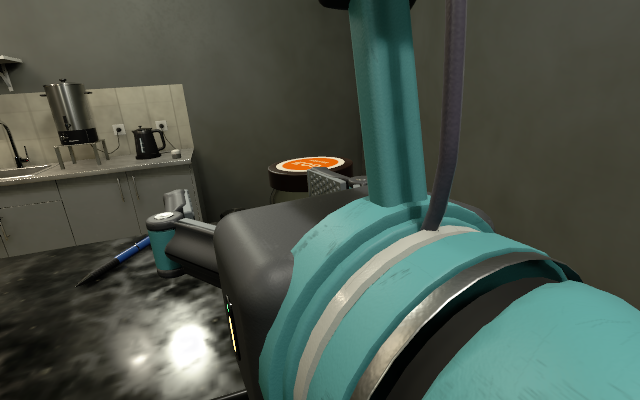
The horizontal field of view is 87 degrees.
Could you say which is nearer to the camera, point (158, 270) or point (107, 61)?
point (158, 270)

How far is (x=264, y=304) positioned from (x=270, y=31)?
3.194m

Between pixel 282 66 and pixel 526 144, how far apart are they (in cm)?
211.5

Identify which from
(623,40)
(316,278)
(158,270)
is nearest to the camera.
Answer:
(316,278)

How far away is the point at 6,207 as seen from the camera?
215.8 cm

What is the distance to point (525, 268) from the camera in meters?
0.061

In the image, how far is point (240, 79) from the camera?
9.529 feet

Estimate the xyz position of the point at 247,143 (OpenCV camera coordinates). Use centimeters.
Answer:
(-66.3, -51.7, 307.0)

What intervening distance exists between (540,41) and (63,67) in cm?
307.8

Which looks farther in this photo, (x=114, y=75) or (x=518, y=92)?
(x=114, y=75)

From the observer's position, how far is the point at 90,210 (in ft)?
7.552

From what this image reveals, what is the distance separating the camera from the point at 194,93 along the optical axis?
282.5 centimetres

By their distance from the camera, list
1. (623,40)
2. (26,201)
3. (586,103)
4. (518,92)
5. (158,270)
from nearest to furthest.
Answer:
(158,270) → (623,40) → (586,103) → (518,92) → (26,201)

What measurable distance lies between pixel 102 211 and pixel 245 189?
1.185m

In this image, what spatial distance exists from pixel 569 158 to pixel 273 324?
68.56 inches

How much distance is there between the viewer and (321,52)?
305.1cm

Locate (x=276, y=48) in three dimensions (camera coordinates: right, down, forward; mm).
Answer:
(-379, -1321, 2925)

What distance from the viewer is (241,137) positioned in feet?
9.971

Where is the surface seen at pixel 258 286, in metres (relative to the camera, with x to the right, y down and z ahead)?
(-0.012, 0.017, 0.066)

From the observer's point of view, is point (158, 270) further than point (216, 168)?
No

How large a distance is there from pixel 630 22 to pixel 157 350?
1658 mm

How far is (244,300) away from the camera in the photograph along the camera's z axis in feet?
0.220

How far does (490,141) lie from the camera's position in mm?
1819
